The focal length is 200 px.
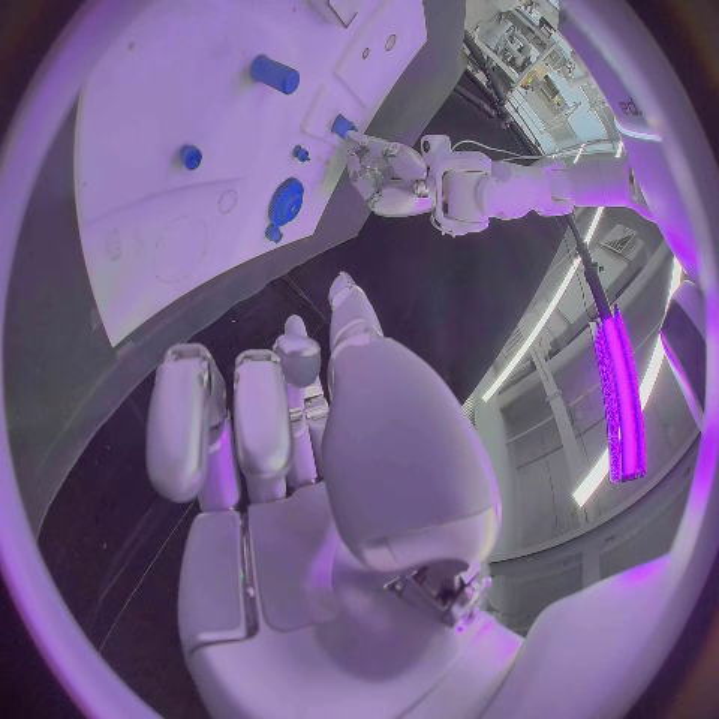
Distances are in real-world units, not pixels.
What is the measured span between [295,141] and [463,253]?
1046 millimetres

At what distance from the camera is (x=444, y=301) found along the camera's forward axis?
102.9 cm

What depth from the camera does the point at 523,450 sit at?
196.5 cm

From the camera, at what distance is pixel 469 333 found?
105.7 cm

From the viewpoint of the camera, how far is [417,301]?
104.7 cm

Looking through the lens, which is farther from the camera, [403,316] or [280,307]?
[403,316]

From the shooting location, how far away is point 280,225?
10.15 inches

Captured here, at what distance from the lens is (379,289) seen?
1049mm

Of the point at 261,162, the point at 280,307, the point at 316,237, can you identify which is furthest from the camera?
the point at 280,307

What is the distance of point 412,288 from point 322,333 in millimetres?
522

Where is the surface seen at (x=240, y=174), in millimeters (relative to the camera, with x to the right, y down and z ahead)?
(-105, -139, 141)

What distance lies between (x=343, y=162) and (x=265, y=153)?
7.76 inches

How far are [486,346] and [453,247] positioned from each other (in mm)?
515

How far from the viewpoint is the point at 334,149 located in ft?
0.815

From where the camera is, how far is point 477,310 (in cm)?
101.8

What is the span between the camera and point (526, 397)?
204.0 cm

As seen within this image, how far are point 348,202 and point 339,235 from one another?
131mm

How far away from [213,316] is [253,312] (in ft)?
1.509

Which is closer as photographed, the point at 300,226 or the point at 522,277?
the point at 300,226

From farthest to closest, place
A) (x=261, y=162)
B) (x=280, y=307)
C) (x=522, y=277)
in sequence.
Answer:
(x=522, y=277) → (x=280, y=307) → (x=261, y=162)

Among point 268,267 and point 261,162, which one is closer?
point 261,162

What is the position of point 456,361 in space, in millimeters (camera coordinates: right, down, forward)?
(619, 10, 1113)

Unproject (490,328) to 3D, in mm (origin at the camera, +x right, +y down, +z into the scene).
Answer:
(824, -148, 1035)
